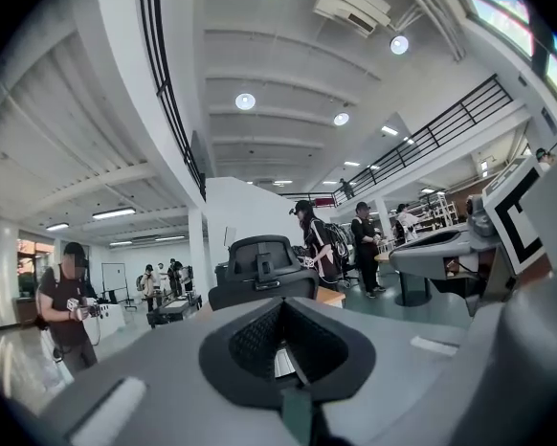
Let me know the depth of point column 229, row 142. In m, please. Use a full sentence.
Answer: From the viewpoint of this photo, point column 229, row 142 is 5.58 m away.
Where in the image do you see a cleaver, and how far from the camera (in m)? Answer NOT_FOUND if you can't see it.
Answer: NOT_FOUND
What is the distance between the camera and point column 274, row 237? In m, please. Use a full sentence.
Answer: In this image, the depth of point column 274, row 237 is roughly 0.65 m.
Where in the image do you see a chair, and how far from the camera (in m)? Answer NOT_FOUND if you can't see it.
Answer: column 261, row 272, 0.53 m
